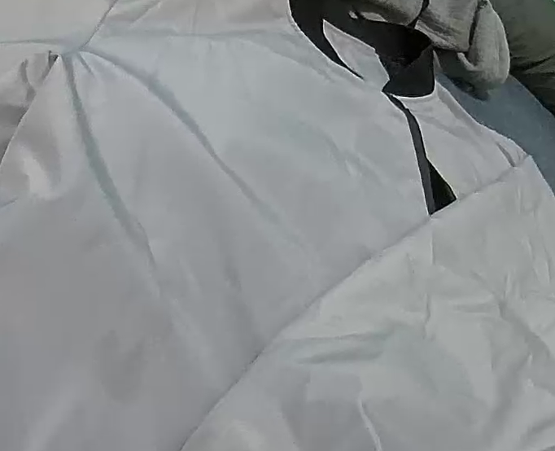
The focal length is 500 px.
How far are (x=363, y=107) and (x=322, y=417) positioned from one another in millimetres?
227

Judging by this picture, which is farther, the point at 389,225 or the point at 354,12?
the point at 354,12

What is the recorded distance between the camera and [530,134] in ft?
2.385

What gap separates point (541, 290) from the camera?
30.2cm

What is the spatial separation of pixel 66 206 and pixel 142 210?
0.085ft

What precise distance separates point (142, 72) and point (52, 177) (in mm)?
78

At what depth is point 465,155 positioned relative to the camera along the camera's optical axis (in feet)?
1.311

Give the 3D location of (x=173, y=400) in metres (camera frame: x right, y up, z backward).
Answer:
(-0.028, -0.047, -0.127)

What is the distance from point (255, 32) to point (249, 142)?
13.9 centimetres

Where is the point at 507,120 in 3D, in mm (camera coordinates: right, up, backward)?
(338, 170, -683)

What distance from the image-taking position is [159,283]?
5.67 inches

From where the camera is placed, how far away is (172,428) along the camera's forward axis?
0.400 feet

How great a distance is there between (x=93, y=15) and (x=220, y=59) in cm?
6.9

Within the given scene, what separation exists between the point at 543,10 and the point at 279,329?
1.059 meters

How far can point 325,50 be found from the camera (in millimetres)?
387

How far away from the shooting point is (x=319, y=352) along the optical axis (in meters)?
0.160

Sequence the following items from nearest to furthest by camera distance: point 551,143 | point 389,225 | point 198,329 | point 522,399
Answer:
point 198,329
point 522,399
point 389,225
point 551,143

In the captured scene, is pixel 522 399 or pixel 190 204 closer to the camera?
pixel 190 204

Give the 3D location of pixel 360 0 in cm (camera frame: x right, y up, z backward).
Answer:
(8.7, 24.0, -48.5)

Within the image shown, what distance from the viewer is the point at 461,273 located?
252mm

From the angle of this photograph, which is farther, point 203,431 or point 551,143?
point 551,143

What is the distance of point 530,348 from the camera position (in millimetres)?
244

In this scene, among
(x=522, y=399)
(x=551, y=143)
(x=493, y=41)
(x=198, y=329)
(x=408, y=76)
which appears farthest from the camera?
(x=551, y=143)
